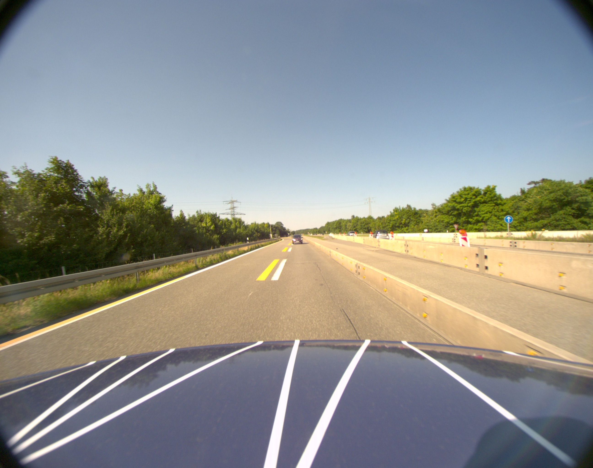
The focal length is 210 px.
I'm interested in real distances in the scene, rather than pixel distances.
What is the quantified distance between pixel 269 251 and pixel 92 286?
15646 millimetres

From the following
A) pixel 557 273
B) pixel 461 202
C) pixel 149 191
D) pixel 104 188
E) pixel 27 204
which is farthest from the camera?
pixel 461 202

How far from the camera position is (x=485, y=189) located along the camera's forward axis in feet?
117

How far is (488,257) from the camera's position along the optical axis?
6.35m

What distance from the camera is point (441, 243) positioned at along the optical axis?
20.0 meters

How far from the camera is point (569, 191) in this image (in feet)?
81.6

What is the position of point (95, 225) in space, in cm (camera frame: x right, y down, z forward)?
(-1009, -53, 1038)

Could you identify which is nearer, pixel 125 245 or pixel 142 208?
pixel 125 245

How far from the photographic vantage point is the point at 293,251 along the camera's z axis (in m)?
20.1

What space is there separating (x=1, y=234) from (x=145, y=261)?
532cm

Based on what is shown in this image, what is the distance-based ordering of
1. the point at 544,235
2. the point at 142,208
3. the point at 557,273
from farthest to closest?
the point at 544,235 > the point at 142,208 > the point at 557,273

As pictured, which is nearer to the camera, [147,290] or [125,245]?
[147,290]

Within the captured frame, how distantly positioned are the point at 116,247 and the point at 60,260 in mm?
3106

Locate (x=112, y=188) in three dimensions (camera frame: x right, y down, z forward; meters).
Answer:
(-10.97, -2.82, 12.35)

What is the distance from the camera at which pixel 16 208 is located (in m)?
7.28

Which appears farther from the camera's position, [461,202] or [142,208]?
[461,202]

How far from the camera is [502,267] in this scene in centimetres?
589

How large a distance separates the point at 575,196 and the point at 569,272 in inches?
1379

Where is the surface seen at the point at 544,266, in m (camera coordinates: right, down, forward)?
(5.66, 0.70, 4.78)

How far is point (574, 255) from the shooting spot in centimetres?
929

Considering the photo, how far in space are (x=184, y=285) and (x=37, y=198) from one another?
23.6 feet

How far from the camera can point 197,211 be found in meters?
30.3

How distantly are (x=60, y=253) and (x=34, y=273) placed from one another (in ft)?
3.23
